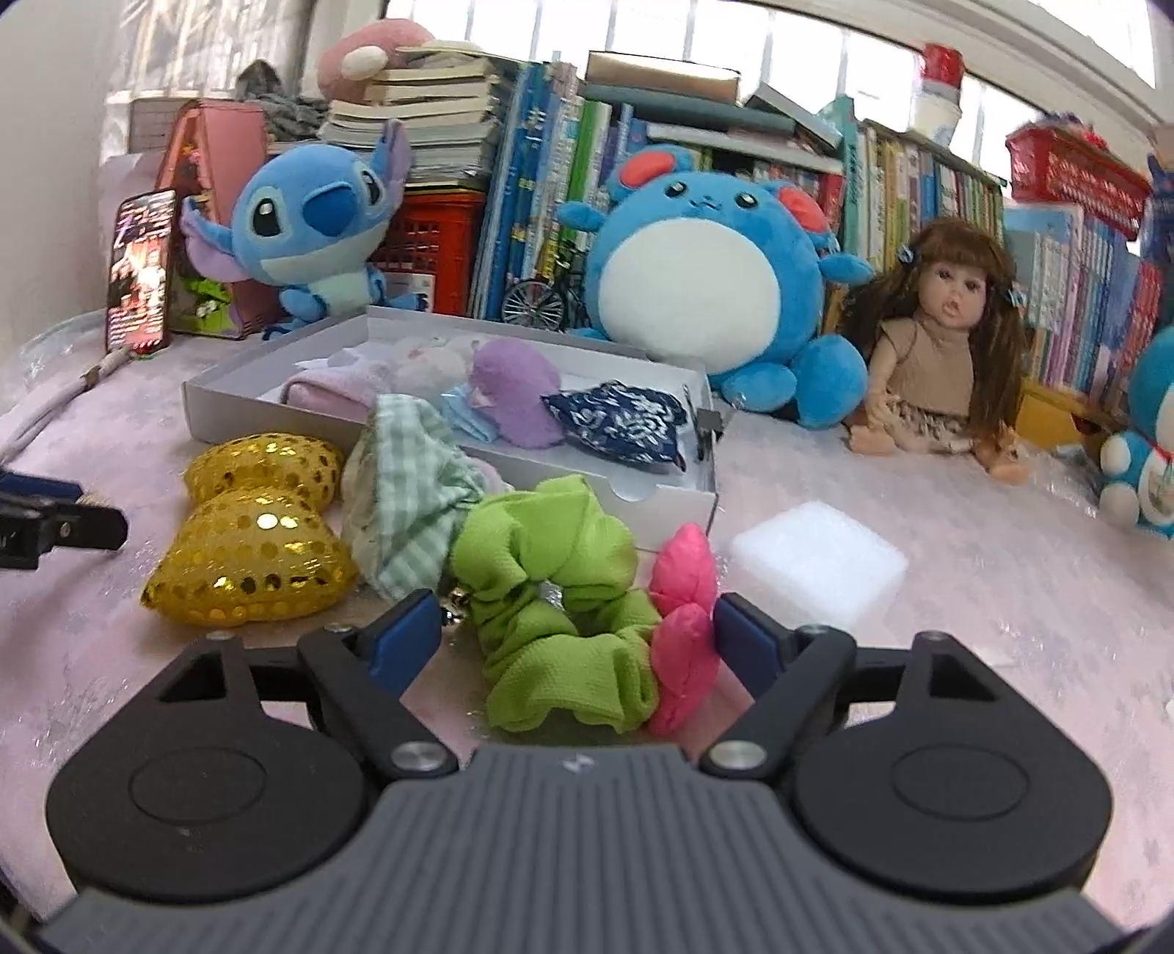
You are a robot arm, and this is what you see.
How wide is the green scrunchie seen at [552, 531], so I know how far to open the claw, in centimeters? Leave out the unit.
5.6
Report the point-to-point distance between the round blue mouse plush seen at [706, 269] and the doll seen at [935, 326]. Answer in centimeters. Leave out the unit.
22.1
